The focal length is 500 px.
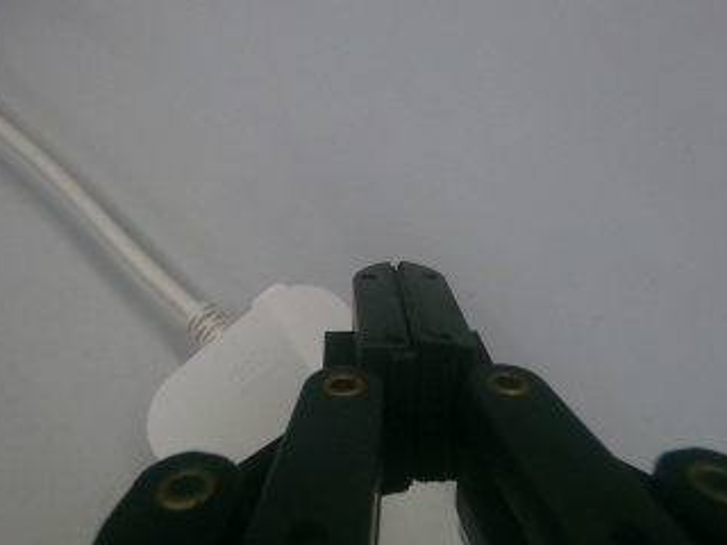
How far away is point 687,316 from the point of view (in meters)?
0.194

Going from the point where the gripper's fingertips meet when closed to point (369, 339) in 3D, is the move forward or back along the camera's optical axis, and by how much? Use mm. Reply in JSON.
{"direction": "back", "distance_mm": 36}

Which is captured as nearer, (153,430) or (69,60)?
(153,430)

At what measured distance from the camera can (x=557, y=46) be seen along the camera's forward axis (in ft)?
0.850

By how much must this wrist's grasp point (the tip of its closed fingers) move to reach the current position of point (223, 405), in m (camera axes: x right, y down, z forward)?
(-0.042, 0.030, 0.020)

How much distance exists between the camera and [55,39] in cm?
23.5

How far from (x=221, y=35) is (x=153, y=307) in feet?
0.489

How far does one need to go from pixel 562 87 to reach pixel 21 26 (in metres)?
0.270

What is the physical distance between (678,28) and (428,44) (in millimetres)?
140

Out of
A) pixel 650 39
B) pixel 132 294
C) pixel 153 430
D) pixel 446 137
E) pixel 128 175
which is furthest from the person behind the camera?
pixel 650 39

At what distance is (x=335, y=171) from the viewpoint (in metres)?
0.212

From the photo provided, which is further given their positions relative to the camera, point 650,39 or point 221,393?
point 650,39

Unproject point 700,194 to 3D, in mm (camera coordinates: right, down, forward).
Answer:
(147, -34, 222)

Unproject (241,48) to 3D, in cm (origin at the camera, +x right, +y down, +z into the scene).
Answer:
(-6.0, -11.1, 24.1)

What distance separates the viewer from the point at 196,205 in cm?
19.8

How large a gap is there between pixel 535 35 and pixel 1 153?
0.858 feet

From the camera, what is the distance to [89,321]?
17.2cm

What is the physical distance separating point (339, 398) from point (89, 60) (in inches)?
9.47

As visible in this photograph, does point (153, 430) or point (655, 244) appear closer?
point (153, 430)

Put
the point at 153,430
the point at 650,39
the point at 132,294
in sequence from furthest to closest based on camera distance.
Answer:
the point at 650,39
the point at 132,294
the point at 153,430

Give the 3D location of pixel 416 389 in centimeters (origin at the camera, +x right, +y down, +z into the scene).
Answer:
(0.8, 1.8, 7.5)

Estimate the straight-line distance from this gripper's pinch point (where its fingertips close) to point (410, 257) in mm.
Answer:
85

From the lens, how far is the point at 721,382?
183mm

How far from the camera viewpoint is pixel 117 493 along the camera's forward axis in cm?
14.8

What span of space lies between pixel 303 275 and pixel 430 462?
0.397ft

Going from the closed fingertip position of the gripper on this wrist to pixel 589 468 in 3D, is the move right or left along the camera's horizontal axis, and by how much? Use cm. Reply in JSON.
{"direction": "right", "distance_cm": 2.1}

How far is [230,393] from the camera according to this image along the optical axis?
13.4 cm
